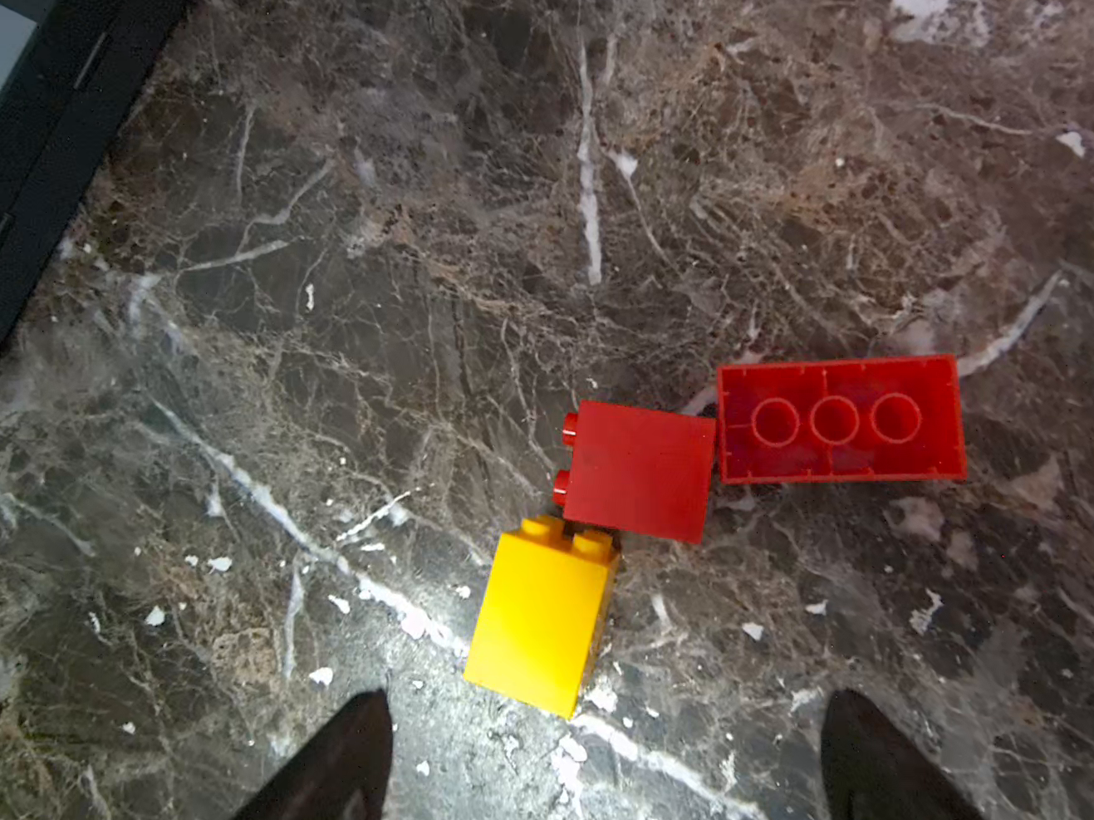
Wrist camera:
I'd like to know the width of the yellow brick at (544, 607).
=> 1.3 in
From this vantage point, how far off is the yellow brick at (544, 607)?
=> 6.0 in
